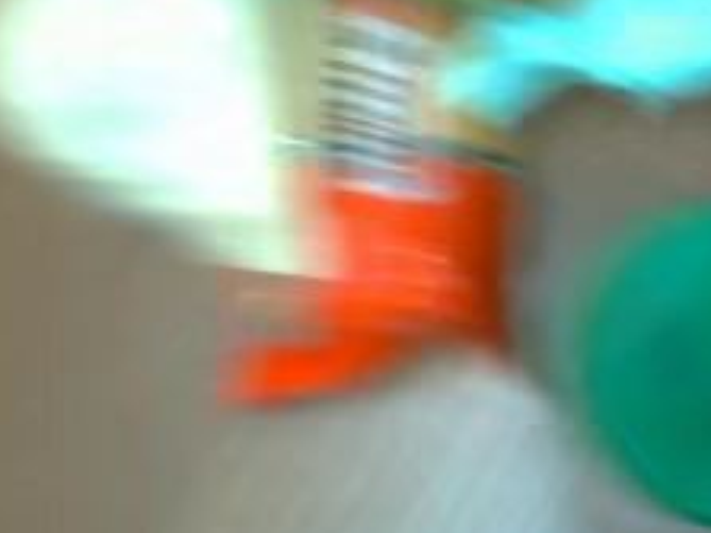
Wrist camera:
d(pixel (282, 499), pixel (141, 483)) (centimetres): 5.2
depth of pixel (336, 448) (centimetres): 33.5
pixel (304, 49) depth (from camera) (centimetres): 31.0
